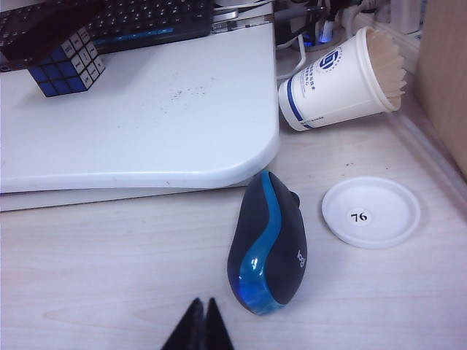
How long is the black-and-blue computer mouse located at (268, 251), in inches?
Approx. 3.4 in

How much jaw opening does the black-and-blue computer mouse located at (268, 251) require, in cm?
Approx. 4.8 cm

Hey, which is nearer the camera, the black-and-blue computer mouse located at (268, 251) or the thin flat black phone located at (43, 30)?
The black-and-blue computer mouse

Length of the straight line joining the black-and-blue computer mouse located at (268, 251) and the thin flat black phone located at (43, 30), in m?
Approx. 0.352 m

